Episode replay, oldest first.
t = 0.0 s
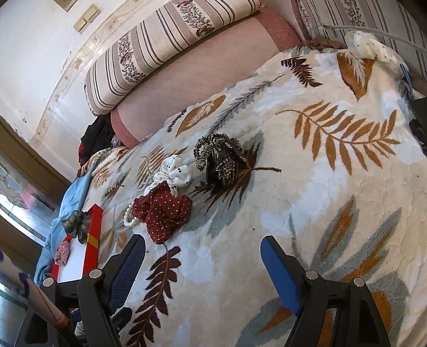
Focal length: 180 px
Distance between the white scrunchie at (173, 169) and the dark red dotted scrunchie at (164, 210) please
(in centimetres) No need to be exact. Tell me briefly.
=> 8 centimetres
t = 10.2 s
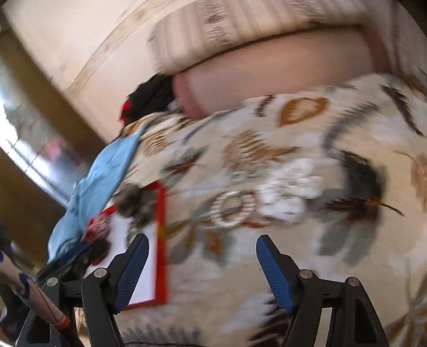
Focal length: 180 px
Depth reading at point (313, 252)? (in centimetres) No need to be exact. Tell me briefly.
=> The camera is 18 centimetres from point (313, 252).
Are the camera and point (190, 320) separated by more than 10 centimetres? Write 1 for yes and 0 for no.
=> 1
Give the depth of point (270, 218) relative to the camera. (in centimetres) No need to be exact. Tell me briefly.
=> Around 24 centimetres.
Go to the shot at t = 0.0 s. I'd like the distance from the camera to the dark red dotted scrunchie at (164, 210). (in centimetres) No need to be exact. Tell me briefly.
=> Maybe 22 centimetres.
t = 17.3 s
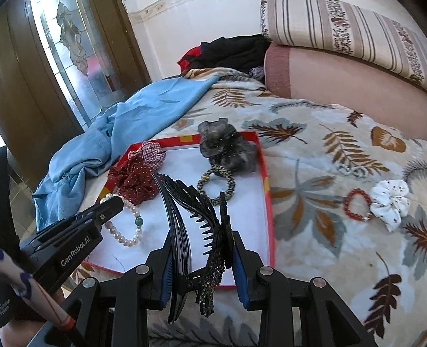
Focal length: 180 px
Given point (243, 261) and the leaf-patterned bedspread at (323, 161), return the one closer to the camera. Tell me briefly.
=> Point (243, 261) is the nearer one.
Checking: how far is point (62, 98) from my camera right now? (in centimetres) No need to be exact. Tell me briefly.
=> 66 centimetres, roughly.
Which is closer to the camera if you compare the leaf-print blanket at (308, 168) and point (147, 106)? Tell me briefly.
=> The leaf-print blanket at (308, 168), by the look of it.
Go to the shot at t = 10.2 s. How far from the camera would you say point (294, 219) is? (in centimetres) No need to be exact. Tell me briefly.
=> About 22 centimetres from the camera.
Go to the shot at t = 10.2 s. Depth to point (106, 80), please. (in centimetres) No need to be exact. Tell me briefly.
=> It's roughly 90 centimetres from the lens.
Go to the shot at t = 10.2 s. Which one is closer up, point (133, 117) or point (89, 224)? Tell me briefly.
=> Looks like point (89, 224).
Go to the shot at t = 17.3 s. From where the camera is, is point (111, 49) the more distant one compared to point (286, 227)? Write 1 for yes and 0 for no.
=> 1
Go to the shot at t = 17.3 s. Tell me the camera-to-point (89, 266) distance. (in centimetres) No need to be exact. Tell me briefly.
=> It's roughly 20 centimetres from the lens.
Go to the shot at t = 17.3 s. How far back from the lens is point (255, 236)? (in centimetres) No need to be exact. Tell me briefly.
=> Close to 20 centimetres.
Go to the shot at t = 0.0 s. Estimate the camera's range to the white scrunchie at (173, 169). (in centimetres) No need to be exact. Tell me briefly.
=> 28 centimetres from the camera.
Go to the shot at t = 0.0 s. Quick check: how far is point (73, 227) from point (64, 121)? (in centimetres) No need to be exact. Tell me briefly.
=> Close to 98 centimetres.
